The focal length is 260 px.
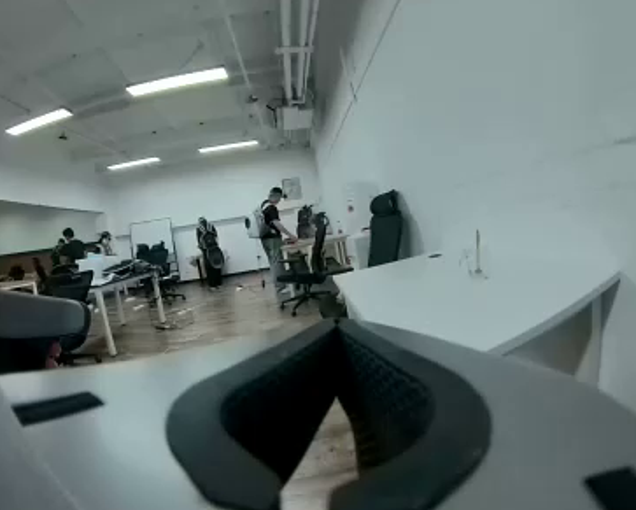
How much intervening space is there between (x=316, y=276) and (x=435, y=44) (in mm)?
2671

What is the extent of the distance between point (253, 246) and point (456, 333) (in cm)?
533.1

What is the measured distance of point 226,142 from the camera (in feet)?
16.184

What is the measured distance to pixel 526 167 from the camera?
0.664m

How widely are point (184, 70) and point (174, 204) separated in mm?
2994

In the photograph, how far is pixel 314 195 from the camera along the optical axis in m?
5.520

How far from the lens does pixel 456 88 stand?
86.5 centimetres

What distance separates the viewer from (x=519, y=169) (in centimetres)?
69.6

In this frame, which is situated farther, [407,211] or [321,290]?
[321,290]

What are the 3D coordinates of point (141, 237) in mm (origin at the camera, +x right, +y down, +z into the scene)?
(-3979, -244, 5485)

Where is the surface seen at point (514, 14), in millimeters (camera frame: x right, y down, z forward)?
(592, -694, 456)

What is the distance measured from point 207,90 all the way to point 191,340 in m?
3.805

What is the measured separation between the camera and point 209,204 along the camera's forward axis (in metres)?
5.405

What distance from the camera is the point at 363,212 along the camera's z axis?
2257 millimetres

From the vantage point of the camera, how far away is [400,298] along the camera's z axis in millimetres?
787

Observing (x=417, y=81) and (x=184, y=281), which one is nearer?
(x=417, y=81)

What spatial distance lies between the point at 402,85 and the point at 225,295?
4.546 metres

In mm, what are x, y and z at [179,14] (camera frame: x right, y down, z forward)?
(-1705, -2631, 2094)

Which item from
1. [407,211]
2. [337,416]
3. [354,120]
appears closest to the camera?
[337,416]

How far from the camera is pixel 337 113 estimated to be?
2989mm

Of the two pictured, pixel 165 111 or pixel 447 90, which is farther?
pixel 165 111

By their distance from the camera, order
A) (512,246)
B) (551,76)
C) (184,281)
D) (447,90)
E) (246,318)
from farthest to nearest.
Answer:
(184,281) → (246,318) → (447,90) → (512,246) → (551,76)

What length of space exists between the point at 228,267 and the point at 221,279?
0.307 meters
